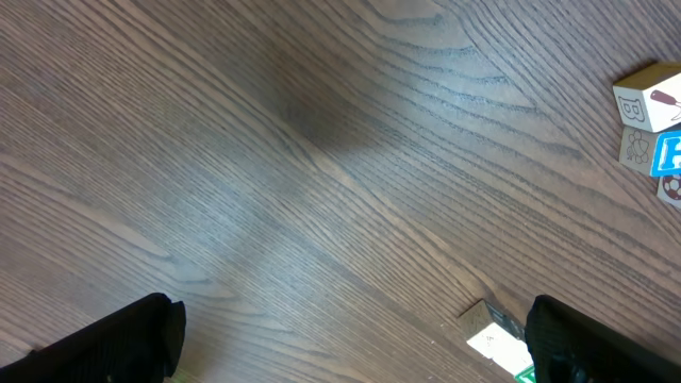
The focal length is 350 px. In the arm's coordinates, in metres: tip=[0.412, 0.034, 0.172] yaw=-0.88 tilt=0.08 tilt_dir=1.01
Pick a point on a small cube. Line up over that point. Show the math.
Small cube: at (649, 90)
Spot straight below the gripper: (347, 148)
Offset right in the image ≈ 0.181 m
Offset up in the image ≈ 0.048 m
Image right, in the arm's axes = (cos(yaw), sin(yaw)) = (cos(-0.88), sin(-0.88)) = (0.637, -0.771)
Image up, in the arm's axes = (-sin(yaw), cos(yaw)) = (0.771, 0.637)
Move = offset right × image right + offset up × image up = 0.181 × (0.637, -0.771) + 0.048 × (0.771, 0.637) = (0.152, -0.109) m
New position = tip + move = (0.412, 0.034) + (0.152, -0.109) = (0.564, -0.075) m
Length of the move = √(0.152² + (-0.109)²) = 0.187 m
Lined up already (within 0.02 m)? 0.187 ≥ 0.02, so no
